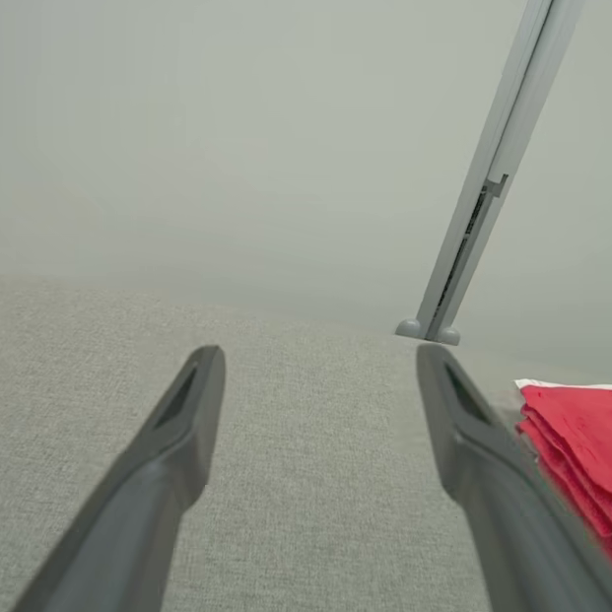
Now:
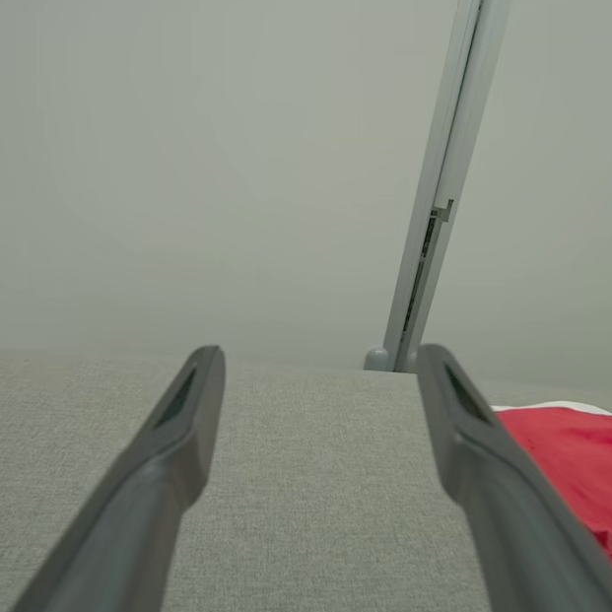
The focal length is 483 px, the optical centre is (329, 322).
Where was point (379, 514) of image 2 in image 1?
[424, 473]
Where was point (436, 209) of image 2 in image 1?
[488, 184]
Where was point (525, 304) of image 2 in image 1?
[566, 290]
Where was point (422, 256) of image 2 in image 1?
[467, 231]
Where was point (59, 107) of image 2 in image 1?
[119, 41]
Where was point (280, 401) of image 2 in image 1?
[324, 355]
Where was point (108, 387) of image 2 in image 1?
[157, 324]
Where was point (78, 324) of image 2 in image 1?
[117, 265]
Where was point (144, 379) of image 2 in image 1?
[192, 320]
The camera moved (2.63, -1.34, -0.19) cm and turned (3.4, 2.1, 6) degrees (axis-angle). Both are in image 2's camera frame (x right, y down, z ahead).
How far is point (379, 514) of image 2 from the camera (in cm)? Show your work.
Same point in image 1: (424, 473)
Lens distortion: small
Corrected for the turn = (424, 473) rotated by (-3.4, -2.1, -6) degrees = (424, 494)
Shift in x = 424 - 379 = 45 px
Pixels from centre = 424 - 329 = 95 px
Depth = (focal length * move right - pixels from centre * move ahead) / shift = (483 * 2.63 - 95 * (-0.19)) / 45 = (1270.29 - (-18.05)) / 45 = 1288.34 / 45 = 28.6 cm
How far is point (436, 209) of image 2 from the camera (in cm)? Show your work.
Same point in image 1: (488, 184)
Lens distortion: small
Corrected for the turn = (488, 184) rotated by (-3.4, -2.1, -6) degrees = (453, 201)
Shift in x = 453 - 436 = 17 px
Pixels from centre = 453 - 329 = 124 px
Depth = (focal length * move right - pixels from centre * move ahead) / shift = (483 * 2.63 - 124 * (-0.19)) / 17 = (1270.29 - (-23.56)) / 17 = 1293.85 / 17 = 76.1 cm
